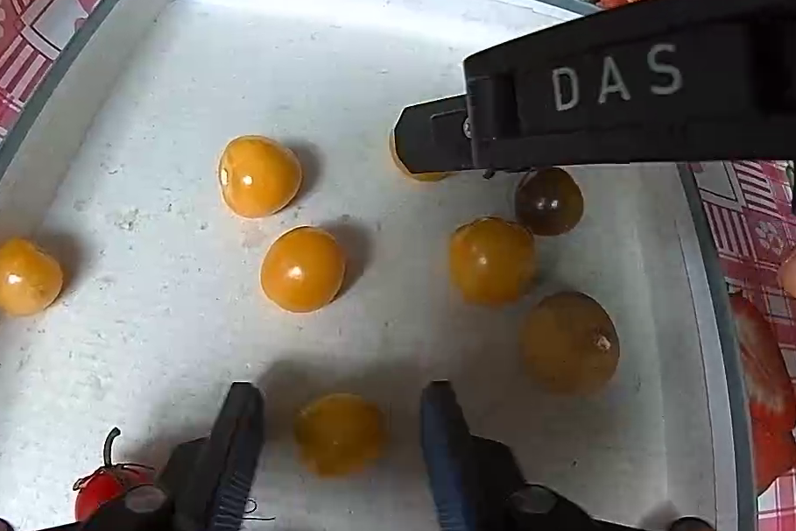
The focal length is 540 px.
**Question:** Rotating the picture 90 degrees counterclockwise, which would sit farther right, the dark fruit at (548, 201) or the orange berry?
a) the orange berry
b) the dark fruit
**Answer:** a

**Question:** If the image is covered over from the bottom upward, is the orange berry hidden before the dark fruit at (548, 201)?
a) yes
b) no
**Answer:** a

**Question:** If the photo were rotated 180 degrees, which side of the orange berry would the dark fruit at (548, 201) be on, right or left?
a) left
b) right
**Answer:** a

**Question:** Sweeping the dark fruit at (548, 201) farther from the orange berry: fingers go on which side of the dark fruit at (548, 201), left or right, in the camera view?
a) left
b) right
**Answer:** a

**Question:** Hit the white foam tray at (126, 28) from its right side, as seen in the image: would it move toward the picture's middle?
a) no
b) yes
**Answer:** a

